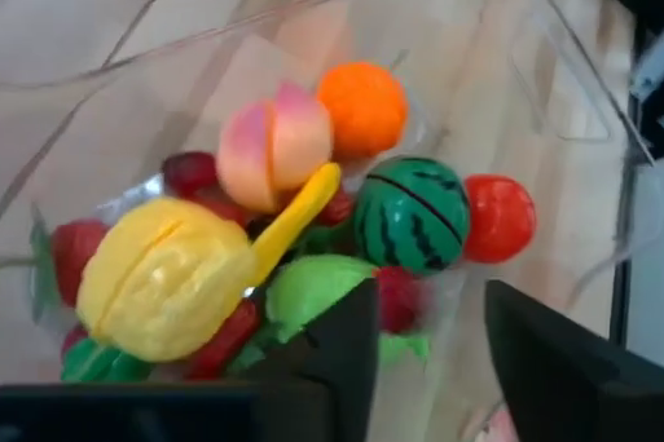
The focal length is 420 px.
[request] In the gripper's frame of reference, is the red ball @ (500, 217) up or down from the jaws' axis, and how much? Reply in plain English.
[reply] The gripper should go 2.0 cm down.
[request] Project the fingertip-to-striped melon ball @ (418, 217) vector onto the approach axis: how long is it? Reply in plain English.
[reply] Approximately 8.0 cm.
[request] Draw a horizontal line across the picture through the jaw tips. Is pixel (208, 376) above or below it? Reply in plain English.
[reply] In the picture, pixel (208, 376) is below the jaw tips.
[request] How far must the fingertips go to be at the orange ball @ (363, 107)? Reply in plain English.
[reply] 13.2 cm in a straight line.
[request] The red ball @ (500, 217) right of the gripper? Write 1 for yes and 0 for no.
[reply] 1
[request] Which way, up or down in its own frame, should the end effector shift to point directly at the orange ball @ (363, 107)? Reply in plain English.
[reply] The gripper should go up.
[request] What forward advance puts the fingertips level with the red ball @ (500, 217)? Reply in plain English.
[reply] 12.2 cm.
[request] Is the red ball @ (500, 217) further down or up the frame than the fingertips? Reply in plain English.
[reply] The red ball @ (500, 217) is further up in the frame.
